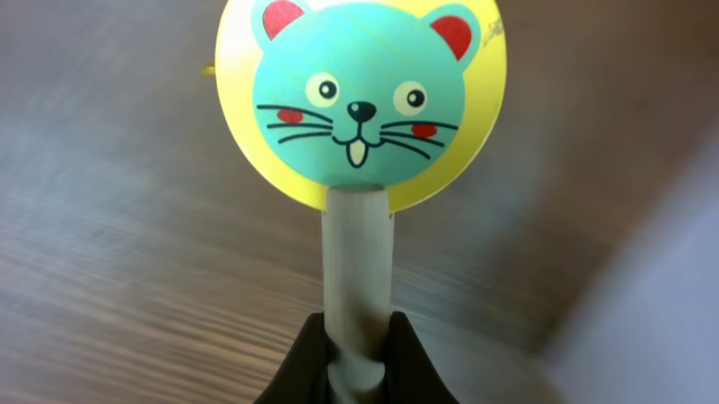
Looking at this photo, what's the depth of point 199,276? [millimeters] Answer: 163 mm.
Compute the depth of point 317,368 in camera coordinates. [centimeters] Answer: 6.5 cm.
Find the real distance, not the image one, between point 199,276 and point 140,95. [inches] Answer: 3.1 in.
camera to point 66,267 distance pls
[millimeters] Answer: 151 mm.
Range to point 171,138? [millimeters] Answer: 136 mm.
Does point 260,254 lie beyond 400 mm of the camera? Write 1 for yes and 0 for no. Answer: 0
